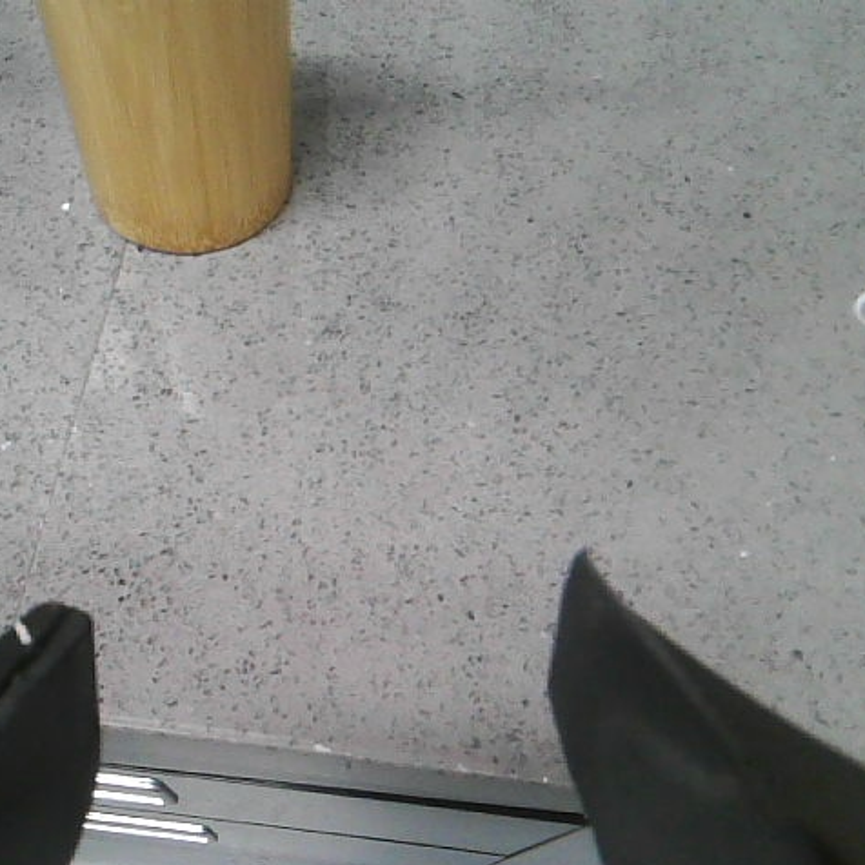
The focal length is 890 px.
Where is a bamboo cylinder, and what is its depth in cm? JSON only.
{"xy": [175, 82], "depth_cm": 27.6}
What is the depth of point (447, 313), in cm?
32.8
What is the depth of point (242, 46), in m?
0.273
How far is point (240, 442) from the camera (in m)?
0.302
